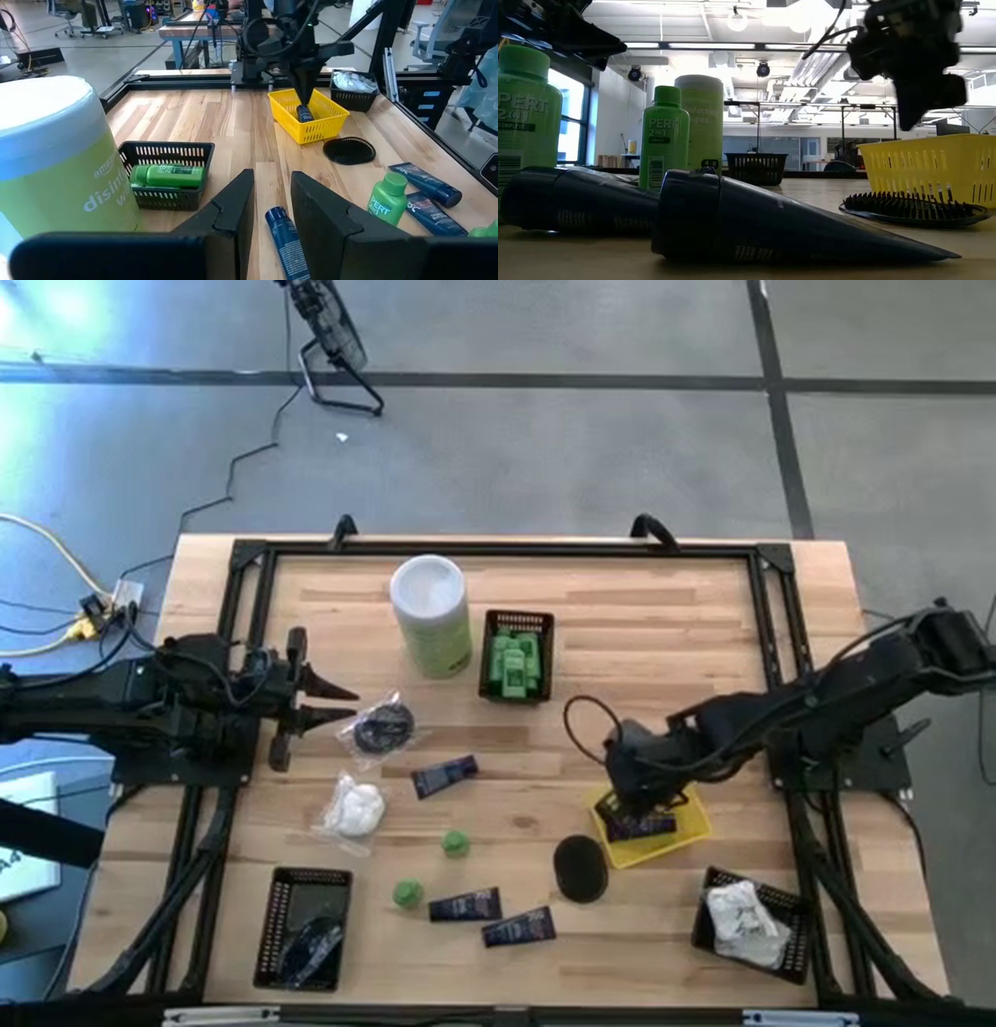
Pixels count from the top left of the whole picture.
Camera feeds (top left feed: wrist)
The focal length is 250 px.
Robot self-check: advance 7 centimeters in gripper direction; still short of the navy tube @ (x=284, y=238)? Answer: yep
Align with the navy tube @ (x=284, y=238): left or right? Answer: right
